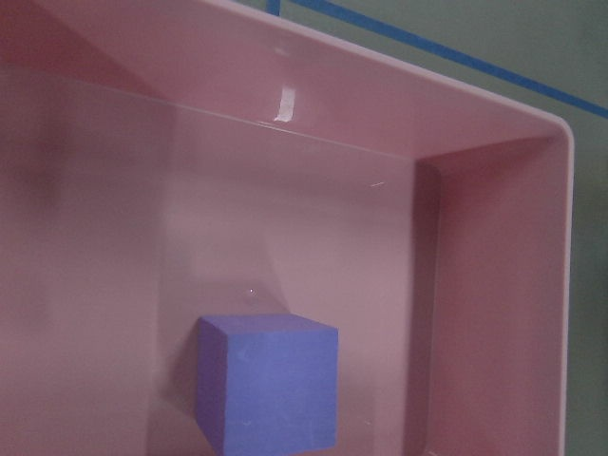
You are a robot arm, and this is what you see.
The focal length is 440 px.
Input: Based on this photo, what's the distance between point [16, 301] and point [205, 56] (centimeters)? Roughly is fine.
Output: 15 cm
Input: Tell me the distance from the viewpoint to point [490, 258]. Answer in centimeters. Roughly is fine.
Output: 30 cm
Input: Which sits further from the lens, point [604, 209] or point [46, 212]?
Output: point [604, 209]
Input: Depth estimate for point [225, 49], please. Answer in centimeters. Roughly is fine.
Output: 20 cm
Input: From the camera, how far is point [205, 56] (centimeters)? Roughly is fine.
Output: 21 cm
Input: Please compute the straight-line distance between point [46, 212] and point [225, 49]. Answer in centimeters. Roughly is fine.
Output: 13 cm
